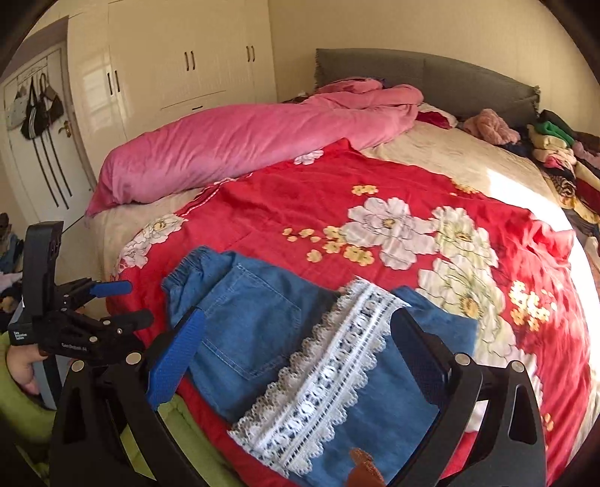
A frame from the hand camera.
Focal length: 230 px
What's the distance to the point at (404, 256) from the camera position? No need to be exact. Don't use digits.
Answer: thirty-one centimetres
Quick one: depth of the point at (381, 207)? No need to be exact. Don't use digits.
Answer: forty centimetres
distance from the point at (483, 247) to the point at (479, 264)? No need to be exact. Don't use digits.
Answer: six centimetres
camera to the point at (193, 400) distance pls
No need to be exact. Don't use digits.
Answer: twenty centimetres
